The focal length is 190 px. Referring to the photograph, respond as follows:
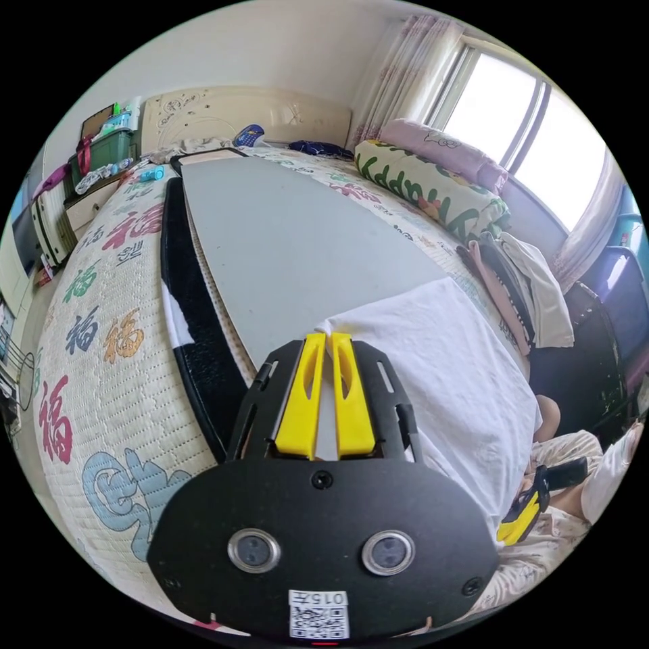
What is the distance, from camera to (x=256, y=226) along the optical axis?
2.016 ft

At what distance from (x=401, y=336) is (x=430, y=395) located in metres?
0.17

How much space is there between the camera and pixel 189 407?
0.938ft

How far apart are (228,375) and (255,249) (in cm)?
40.1

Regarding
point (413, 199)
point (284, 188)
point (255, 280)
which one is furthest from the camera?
point (413, 199)

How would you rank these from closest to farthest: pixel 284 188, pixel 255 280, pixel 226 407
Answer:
pixel 226 407 < pixel 255 280 < pixel 284 188

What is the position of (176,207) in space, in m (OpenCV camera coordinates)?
(-0.707, -0.582, 0.614)

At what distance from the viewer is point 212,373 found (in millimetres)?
326

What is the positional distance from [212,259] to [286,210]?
457mm

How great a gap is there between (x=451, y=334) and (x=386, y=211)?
1038 mm

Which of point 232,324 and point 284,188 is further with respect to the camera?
point 284,188

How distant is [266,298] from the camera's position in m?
0.45

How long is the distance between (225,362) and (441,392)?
494 mm

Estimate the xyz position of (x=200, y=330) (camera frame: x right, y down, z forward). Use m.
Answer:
(-0.273, 0.000, 0.360)

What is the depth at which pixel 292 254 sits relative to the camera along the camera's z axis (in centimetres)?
56.4

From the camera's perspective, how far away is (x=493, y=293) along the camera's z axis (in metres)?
0.91

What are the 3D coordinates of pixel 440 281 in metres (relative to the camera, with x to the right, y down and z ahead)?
(0.463, -0.199, 0.673)

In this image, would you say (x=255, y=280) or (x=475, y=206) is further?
(x=475, y=206)

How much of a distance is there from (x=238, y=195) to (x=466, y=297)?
117.7 centimetres

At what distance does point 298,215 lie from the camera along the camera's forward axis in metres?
0.73

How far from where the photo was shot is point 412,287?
62.7cm

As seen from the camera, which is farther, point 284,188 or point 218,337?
point 284,188

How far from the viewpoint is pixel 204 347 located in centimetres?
34.7
